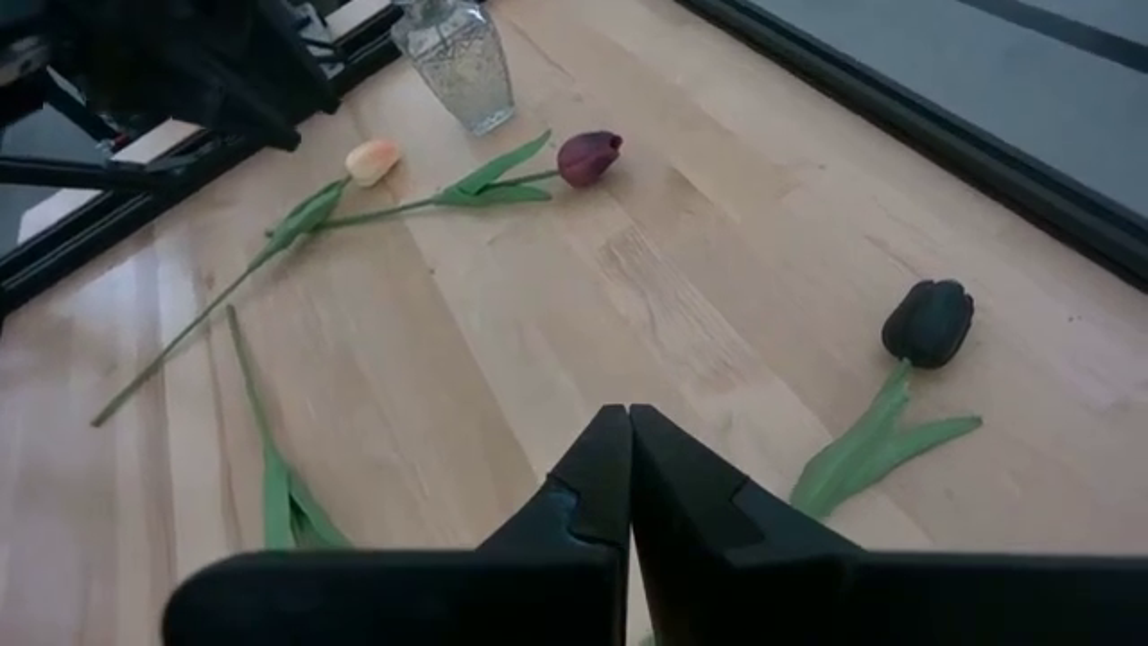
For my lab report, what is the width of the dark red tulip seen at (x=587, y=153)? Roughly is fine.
Around 4cm
